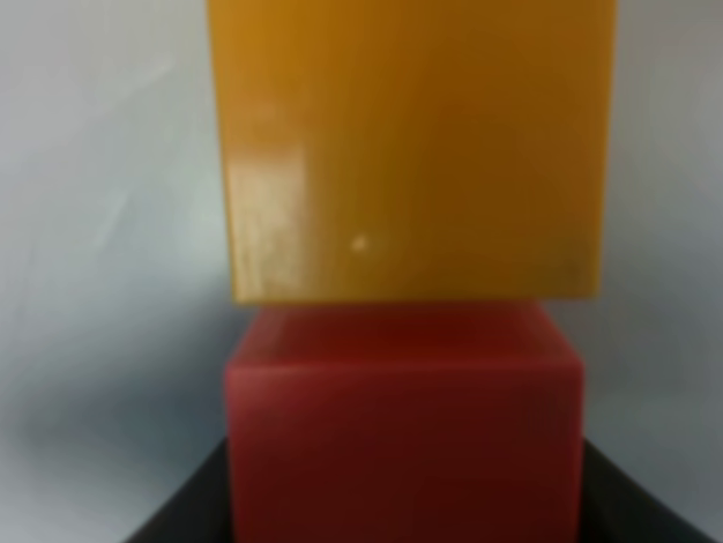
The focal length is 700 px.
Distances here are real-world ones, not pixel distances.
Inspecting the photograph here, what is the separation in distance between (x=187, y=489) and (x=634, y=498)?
5.7 cm

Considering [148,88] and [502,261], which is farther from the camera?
[148,88]

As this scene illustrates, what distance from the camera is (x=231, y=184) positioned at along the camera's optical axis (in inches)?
3.02

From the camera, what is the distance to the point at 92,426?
4.57 inches

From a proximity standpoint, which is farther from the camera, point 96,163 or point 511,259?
point 96,163

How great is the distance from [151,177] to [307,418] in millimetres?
48

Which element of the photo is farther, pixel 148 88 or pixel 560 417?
pixel 148 88

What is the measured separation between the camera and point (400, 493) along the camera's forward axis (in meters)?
0.08

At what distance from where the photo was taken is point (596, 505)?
0.10 meters

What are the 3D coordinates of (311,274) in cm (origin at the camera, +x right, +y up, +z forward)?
(-0.6, 0.0, 7.7)

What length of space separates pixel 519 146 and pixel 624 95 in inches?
1.49

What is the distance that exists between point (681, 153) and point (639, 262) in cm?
1.7

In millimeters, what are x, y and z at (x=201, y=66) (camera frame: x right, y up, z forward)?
(-23, 30, 104)

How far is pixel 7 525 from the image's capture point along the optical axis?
0.393 ft

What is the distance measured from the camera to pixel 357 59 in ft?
0.24

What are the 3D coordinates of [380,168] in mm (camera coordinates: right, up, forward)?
(2, 11, 74)

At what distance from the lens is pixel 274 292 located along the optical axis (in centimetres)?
7.9

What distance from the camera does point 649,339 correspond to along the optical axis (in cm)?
11.0

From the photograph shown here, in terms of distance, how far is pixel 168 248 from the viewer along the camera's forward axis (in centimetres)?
10.9

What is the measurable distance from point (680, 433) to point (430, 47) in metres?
0.08

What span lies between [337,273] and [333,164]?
0.01 meters
